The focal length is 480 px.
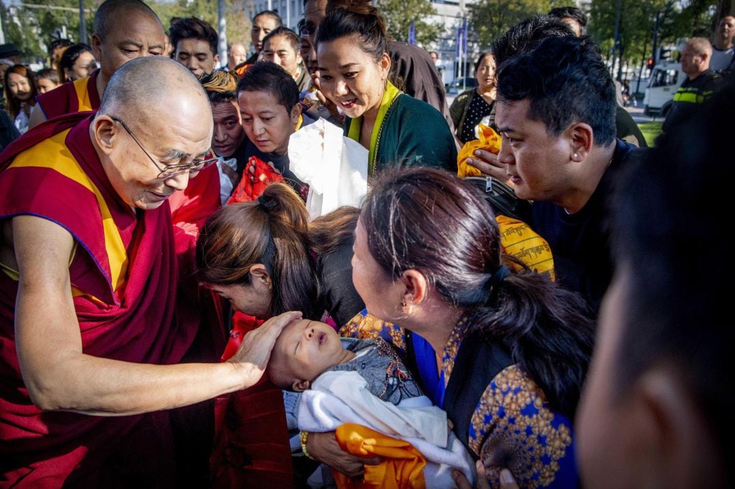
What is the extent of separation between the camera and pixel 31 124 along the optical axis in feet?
10.1

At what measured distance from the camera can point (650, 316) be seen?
0.58m

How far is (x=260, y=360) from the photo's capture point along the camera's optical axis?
71.6 inches

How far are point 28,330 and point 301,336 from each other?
0.93 m

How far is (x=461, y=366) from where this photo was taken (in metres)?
1.51

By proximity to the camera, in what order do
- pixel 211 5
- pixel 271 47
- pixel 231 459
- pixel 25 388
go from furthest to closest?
pixel 211 5 → pixel 271 47 → pixel 231 459 → pixel 25 388

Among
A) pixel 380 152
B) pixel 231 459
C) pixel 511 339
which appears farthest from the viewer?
pixel 380 152

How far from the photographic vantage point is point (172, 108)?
1675 millimetres

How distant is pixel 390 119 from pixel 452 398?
1.71 meters

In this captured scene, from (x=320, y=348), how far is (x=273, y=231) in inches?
24.2

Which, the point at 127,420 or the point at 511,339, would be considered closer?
the point at 511,339

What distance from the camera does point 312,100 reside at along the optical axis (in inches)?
163

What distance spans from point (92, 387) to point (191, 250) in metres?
1.10

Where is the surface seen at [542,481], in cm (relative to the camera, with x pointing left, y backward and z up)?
(-47, -129, -63)

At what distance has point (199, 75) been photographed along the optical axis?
3947 millimetres

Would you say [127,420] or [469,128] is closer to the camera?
[127,420]

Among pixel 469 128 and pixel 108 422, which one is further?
pixel 469 128

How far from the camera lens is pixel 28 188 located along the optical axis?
1.51 metres

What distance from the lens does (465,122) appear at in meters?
4.68

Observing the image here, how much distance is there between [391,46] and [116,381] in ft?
9.95

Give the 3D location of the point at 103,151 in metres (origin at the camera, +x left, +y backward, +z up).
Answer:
(0.94, -1.71, 0.33)

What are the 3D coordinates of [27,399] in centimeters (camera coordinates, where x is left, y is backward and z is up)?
(122, -172, -55)

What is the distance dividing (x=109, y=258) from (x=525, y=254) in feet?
5.03
